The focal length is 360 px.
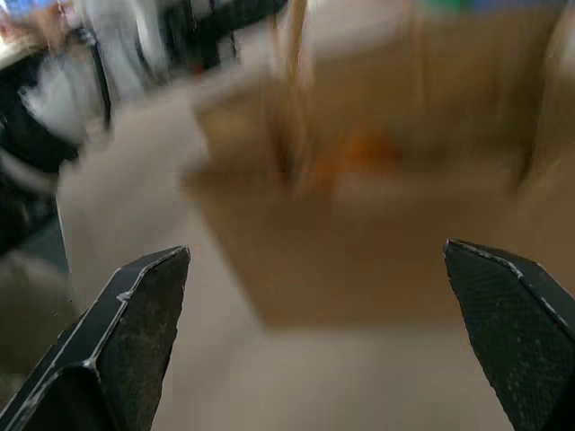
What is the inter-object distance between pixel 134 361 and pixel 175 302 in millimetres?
24

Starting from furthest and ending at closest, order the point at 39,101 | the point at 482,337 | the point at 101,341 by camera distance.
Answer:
the point at 39,101, the point at 482,337, the point at 101,341

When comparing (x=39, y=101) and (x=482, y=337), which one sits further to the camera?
(x=39, y=101)

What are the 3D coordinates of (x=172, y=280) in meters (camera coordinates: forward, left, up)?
(0.088, 0.028, -0.016)

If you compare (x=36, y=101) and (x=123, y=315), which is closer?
(x=123, y=315)

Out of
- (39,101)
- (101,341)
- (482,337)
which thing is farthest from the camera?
(39,101)

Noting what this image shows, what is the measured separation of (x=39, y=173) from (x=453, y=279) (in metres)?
0.363

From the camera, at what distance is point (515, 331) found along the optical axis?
0.070 m

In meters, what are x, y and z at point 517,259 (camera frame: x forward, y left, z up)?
(0.076, -0.051, -0.009)

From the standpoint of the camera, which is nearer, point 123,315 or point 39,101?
point 123,315

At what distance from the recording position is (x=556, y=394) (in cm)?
6.0

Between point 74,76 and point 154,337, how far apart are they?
11.65 inches

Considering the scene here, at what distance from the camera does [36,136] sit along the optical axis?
0.312m

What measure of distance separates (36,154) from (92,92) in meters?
0.084

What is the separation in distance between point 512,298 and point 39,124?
1.201ft

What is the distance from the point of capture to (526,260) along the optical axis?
0.247 ft

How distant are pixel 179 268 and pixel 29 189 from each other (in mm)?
322

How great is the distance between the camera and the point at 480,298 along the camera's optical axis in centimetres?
8.3

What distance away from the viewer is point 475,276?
0.278ft

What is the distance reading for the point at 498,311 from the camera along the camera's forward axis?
0.075 m

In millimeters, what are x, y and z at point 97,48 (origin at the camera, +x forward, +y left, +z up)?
(271, 143, 129)

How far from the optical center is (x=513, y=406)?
0.070 m

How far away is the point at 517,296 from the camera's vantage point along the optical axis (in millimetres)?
69
